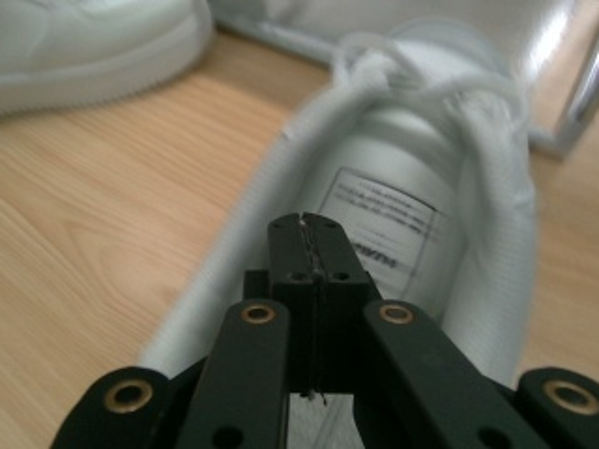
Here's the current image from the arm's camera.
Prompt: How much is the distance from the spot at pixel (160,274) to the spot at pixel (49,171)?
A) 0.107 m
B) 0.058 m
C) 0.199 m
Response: A)

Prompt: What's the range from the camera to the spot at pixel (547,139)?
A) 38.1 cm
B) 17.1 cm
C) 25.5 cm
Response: C)

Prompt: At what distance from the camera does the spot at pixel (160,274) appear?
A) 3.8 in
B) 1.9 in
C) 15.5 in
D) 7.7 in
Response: D)

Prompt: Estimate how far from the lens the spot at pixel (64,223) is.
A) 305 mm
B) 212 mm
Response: B)

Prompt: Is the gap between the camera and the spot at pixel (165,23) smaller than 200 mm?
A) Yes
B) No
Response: B)

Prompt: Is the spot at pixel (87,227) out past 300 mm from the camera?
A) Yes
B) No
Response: B)

